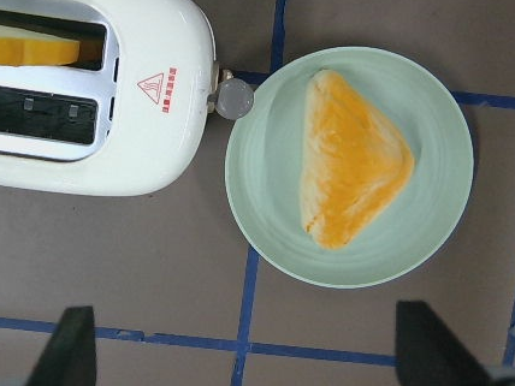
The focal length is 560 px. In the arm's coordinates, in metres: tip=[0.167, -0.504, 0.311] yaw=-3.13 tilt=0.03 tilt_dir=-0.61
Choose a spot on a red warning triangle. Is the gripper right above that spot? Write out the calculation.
Red warning triangle: pixel (152, 85)
Going straight down, the gripper lands at: (224, 163)
Gap right in the image ~ -0.042 m
Gap up in the image ~ 0.065 m
Image right, in the arm's axes = (cos(yaw), sin(yaw)) = (cos(-3.13), sin(-3.13)) = (-1.000, -0.012)
Image up, in the arm's axes = (-sin(yaw), cos(yaw)) = (0.012, -1.000)
Move = gap right * image right + gap up * image up = -0.042 * (-1.000, -0.012) + 0.065 * (0.012, -1.000) = (0.043, -0.064) m
New position = tip + move = (0.167, -0.504) + (0.043, -0.064) = (0.210, -0.568) m
Distance to move = sqrt(0.043**2 + (-0.064)**2) = 0.077 m
Lined up (within 0.02 m)? 0.077 >= 0.02, so no
